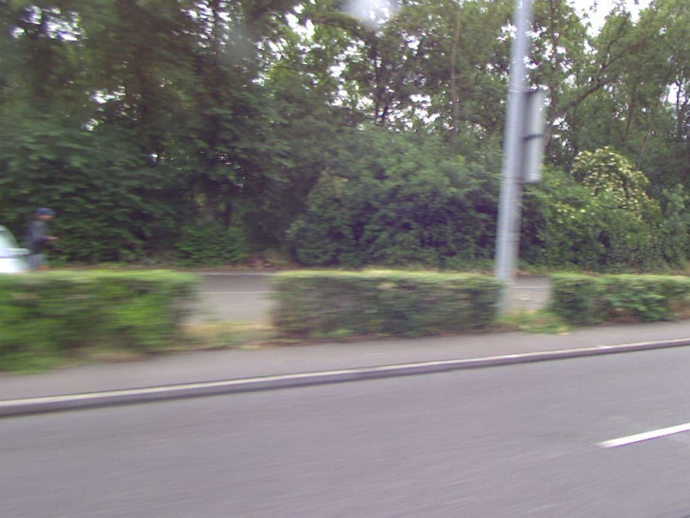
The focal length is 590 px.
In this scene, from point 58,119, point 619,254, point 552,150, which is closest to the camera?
point 58,119

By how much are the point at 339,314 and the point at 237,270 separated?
1276cm

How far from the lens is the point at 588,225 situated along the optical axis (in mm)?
28111

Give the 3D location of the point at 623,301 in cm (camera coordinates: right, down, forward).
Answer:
(564, 83, 1128)

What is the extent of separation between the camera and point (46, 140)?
21.4 metres

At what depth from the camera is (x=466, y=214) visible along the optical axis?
25042 mm

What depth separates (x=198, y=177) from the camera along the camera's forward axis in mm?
25069

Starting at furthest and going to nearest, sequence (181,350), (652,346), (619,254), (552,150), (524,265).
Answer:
(552,150)
(619,254)
(524,265)
(652,346)
(181,350)

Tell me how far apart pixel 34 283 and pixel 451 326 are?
5771mm

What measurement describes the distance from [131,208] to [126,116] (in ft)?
13.2

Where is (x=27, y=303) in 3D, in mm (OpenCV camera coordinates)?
(-3561, 490, 7137)

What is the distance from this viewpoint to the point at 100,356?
280 inches

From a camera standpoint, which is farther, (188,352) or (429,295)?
(429,295)

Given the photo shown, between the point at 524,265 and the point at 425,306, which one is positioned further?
the point at 524,265

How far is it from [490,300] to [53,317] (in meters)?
6.37

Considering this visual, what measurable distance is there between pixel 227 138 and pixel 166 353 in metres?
18.0

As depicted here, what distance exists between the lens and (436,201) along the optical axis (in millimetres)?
23154

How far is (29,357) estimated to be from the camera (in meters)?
6.86

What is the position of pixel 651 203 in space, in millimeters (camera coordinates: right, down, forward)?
(17694, -3096, 32026)

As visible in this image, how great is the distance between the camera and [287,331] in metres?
8.50

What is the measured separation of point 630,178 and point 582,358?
26.6 metres

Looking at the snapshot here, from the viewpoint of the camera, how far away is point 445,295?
30.9ft
